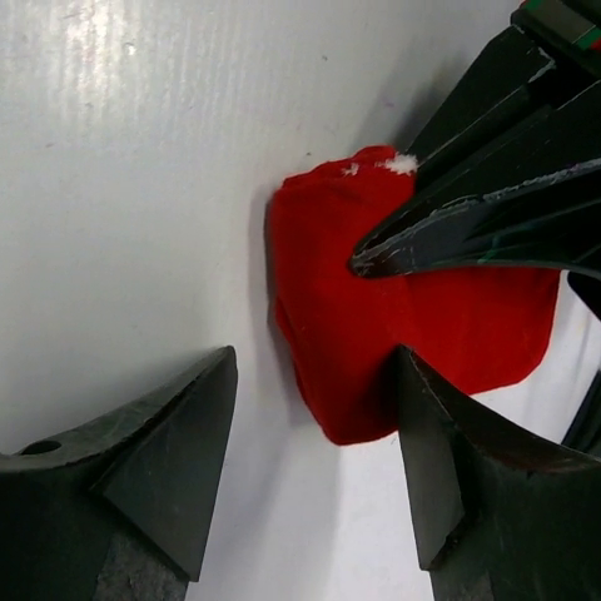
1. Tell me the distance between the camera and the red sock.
203 millimeters, roughly.
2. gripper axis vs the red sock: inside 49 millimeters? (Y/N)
N
